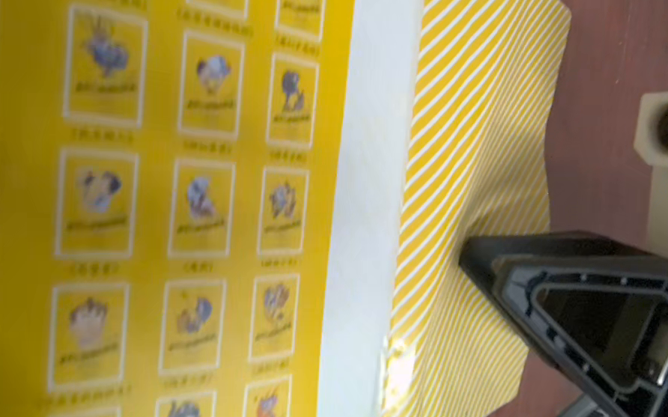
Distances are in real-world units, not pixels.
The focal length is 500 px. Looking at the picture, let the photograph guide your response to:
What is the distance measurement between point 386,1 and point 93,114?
0.334 ft

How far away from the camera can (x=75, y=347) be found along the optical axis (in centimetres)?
12.0

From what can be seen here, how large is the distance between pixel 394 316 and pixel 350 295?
32 millimetres

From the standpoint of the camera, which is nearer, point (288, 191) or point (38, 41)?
point (38, 41)

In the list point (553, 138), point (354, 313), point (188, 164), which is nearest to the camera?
point (188, 164)

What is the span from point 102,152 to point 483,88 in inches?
6.75

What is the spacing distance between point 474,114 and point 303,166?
0.11 m

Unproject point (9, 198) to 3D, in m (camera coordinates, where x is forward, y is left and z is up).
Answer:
(0.106, 0.066, 0.002)

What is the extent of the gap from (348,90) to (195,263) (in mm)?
70

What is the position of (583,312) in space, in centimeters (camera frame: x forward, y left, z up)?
(22.8, -11.5, -4.5)

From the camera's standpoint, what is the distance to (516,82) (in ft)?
0.84

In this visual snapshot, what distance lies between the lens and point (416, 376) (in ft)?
0.76

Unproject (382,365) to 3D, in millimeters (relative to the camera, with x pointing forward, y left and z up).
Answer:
(206, -20, -59)

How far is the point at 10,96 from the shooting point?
10.3 centimetres

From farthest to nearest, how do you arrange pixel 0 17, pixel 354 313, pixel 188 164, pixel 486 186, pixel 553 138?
pixel 553 138 → pixel 486 186 → pixel 354 313 → pixel 188 164 → pixel 0 17

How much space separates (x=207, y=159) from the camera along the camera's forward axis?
133 mm

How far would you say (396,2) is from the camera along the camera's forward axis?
0.568 ft

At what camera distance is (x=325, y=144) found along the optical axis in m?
0.16

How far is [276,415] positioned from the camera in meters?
0.17

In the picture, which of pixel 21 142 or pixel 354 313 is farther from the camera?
pixel 354 313

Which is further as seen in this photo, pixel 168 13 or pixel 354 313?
pixel 354 313

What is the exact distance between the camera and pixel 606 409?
0.22 m

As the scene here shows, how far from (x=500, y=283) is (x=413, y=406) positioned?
71mm
